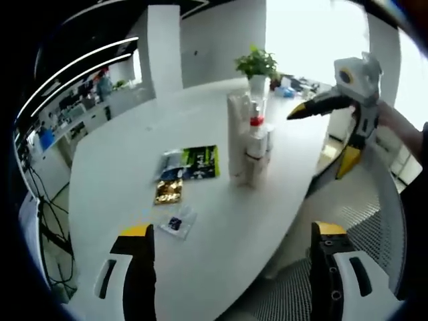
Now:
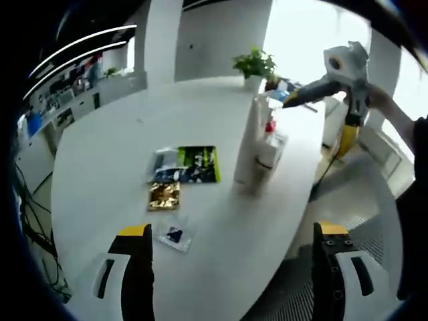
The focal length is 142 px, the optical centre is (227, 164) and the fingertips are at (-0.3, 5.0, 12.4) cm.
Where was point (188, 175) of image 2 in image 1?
[190, 172]
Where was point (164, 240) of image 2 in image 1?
[165, 228]
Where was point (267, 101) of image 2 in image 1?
[246, 98]
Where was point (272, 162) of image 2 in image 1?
[259, 153]
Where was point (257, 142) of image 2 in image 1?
[241, 136]
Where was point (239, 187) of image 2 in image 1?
[236, 180]
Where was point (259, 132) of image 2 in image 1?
[242, 126]
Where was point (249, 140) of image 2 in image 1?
[234, 134]
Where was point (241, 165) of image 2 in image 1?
[232, 159]
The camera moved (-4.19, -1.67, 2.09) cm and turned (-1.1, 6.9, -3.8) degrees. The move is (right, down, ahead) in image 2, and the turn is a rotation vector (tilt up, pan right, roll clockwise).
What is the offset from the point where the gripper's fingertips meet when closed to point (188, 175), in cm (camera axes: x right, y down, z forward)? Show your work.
Same point in image 1: (190, 172)
Lens distortion: small
Corrected for the turn = (190, 172) rotated by (1.1, -6.9, 3.8) degrees = (171, 166)
Disparity in x = 171 - 188 = -17 px
Pixels from centre = 171 - 227 = -56 px
Depth = (focal length * move right - pixels from centre * move ahead) / disparity = (142 * (-4.19) - (-56) * 2.09) / (-17) = (-594.98 - (-117.04)) / (-17) = -477.94 / (-17) = 28.1 cm
Right of the camera ≈ -7.9 cm
Down from the camera ≈ 2.2 cm
From the fingertips = (right, down, depth) - fingertips = (-7.9, 2.2, 28.1) - (-0.3, 5.0, 12.4) = (-7.6, -2.8, 15.7) cm
If I closed now, would that point be between the fingertips? no
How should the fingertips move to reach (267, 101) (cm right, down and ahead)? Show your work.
Same point in image 1: (246, 98)
Lens distortion: small
Corrected for the turn = (246, 98) rotated by (1.1, -6.9, 3.8) degrees = (233, 96)
Disparity in x = 233 - 267 = -34 px
Pixels from centre = 233 - 227 = 6 px
Depth = (focal length * move right - pixels from centre * move ahead) / disparity = (142 * (-4.19) - 6 * 2.09) / (-34) = (-594.98 - 12.54) / (-34) = -607.52 / (-34) = 17.9 cm
Right of the camera ≈ 5.6 cm
Down from the camera ≈ -8.7 cm
From the fingertips = (right, down, depth) - fingertips = (5.6, -8.7, 17.9) - (-0.3, 5.0, 12.4) = (5.9, -13.7, 5.5) cm
If I closed now, would that point be between the fingertips? no
